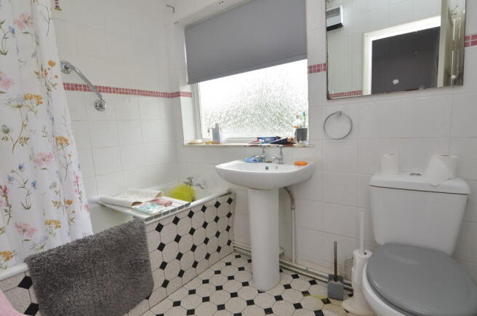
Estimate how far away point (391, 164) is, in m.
1.198
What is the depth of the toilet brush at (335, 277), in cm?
142.4
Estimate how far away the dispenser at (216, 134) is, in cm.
210.0
